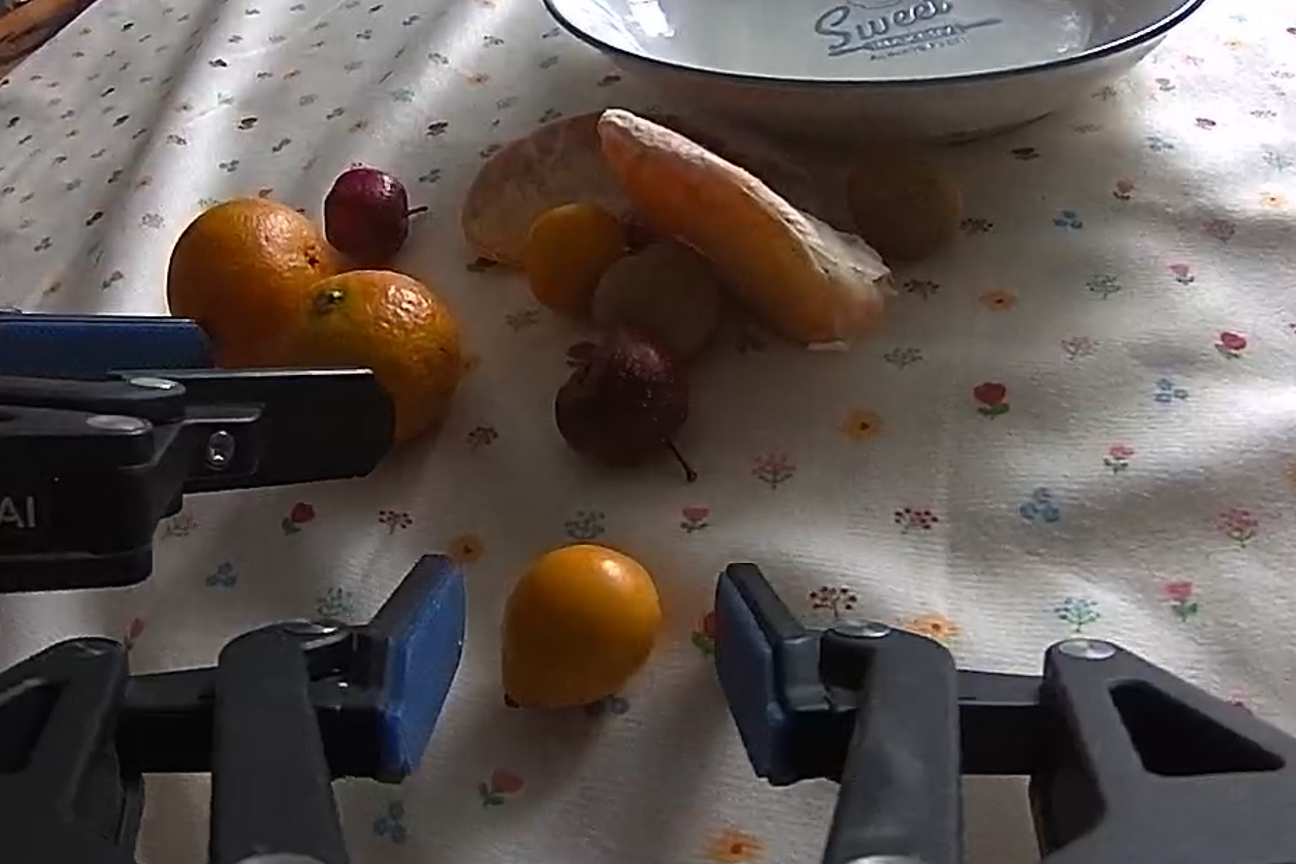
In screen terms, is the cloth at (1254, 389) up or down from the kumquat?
up
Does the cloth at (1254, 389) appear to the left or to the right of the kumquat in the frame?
right
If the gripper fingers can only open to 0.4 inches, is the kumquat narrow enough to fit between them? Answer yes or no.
no
